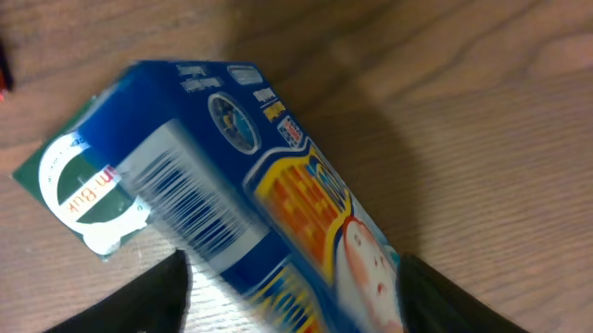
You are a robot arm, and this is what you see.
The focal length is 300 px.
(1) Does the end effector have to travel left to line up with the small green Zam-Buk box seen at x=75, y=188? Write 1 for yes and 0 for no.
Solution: 1
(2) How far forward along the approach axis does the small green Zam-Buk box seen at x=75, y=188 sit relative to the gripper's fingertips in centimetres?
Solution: 5.8 cm.
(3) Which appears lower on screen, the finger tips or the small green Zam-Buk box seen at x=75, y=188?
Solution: The finger tips.
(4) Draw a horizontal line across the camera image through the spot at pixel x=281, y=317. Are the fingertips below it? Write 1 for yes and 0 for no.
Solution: 0.
